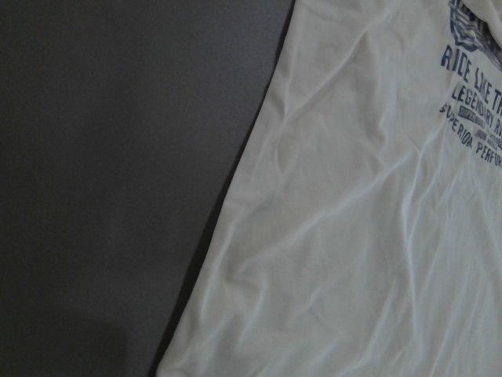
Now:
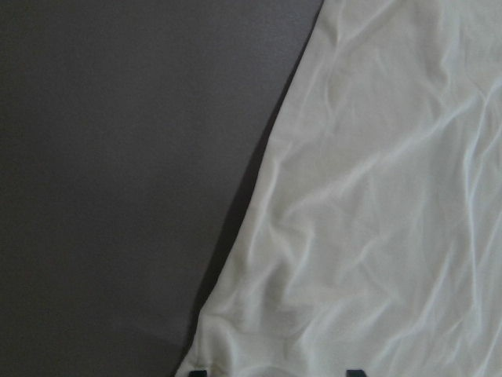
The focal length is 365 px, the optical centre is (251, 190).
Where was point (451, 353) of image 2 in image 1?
out of view
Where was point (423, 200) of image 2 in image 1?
[366, 246]
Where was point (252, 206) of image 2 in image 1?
[208, 265]
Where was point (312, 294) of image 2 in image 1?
[265, 339]
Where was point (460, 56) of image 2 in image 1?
[397, 115]
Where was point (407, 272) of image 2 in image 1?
[353, 312]
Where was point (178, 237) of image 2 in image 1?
[139, 299]
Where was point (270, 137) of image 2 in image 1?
[224, 202]
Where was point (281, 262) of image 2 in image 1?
[235, 314]
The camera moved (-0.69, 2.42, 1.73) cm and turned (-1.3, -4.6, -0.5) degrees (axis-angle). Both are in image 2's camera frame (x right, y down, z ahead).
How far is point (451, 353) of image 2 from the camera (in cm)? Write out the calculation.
Same point in image 1: out of view, so can't triangulate
Depth: about 22.3 cm
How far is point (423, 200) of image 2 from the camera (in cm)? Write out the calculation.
Same point in image 1: (366, 246)
Lens distortion: small
Corrected for the turn = (366, 246) rotated by (1.3, 4.6, 0.5) degrees = (398, 240)
Shift in y = 240 - 200 = 40 px
Pixels from centre = 240 - 190 = 50 px
Depth = (focal length * move down - pixels from centre * move ahead) / shift = (365 * 2.42 - 50 * 1.73) / 40 = (883.3 - 86.5) / 40 = 796.8 / 40 = 19.9 cm
